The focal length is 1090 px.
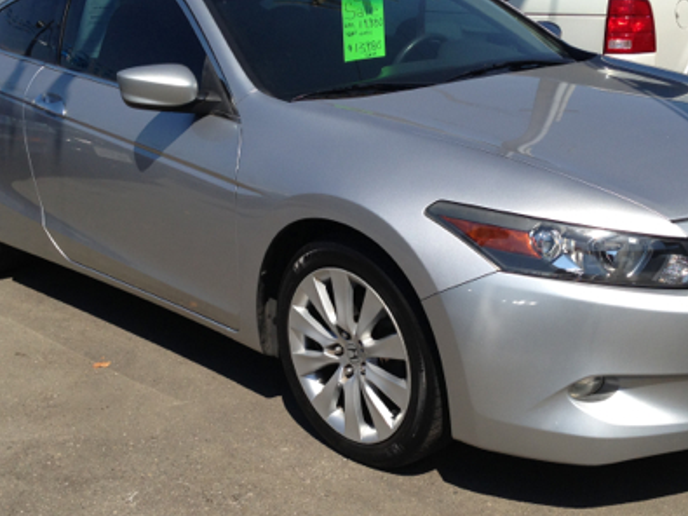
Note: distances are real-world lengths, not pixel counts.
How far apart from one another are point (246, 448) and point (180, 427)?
0.32 metres

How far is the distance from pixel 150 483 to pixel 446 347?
1.14m

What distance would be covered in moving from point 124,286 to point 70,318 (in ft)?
2.77

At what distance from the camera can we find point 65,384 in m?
4.42

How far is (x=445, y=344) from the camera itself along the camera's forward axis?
3.07 m

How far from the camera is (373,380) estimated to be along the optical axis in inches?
133

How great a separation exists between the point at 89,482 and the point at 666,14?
15.4 feet

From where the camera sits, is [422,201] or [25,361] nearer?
[422,201]

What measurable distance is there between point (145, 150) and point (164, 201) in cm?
21

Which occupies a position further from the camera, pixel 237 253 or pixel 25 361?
pixel 25 361

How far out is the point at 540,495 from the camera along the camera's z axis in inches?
132

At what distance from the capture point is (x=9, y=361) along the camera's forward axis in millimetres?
4699

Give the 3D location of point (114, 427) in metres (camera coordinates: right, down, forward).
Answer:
(-0.83, 0.61, 3.99)

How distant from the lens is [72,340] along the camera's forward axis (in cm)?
491

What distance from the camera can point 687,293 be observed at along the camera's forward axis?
289 centimetres

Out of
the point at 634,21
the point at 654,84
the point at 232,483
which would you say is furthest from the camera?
the point at 634,21

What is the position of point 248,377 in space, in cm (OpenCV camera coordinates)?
(-38, 48, 439)

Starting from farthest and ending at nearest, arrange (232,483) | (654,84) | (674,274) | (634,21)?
(634,21)
(654,84)
(232,483)
(674,274)

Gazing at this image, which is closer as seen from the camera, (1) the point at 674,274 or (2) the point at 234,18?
(1) the point at 674,274

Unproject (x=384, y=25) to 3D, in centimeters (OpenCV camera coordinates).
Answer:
(16, -90, 423)

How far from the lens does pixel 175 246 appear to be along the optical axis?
406 cm

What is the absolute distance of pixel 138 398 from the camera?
4.24 meters

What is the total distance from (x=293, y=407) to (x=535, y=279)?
1444 mm
